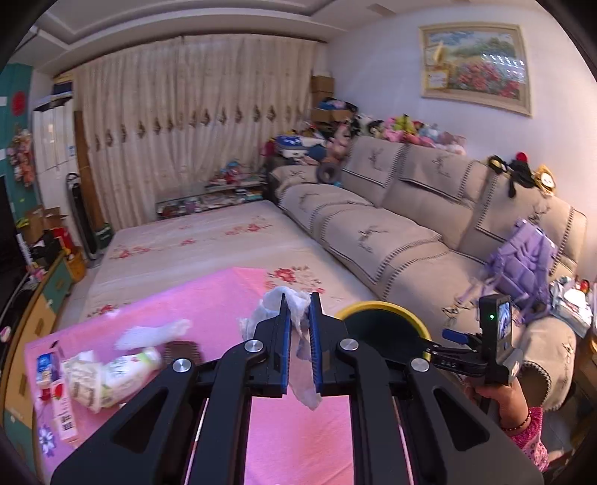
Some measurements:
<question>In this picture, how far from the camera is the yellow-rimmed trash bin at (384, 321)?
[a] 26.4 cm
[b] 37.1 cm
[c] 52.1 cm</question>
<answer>c</answer>
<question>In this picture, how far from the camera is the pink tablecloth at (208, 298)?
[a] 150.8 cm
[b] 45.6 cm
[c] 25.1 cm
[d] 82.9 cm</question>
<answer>b</answer>
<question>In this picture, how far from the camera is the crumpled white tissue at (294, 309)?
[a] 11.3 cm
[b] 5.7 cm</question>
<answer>a</answer>
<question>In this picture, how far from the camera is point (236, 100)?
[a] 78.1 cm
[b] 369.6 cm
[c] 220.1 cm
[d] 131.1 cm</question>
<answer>c</answer>
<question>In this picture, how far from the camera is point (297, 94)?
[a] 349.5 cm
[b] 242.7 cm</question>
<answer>b</answer>
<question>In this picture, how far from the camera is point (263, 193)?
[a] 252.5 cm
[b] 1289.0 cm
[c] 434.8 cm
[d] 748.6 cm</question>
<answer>a</answer>
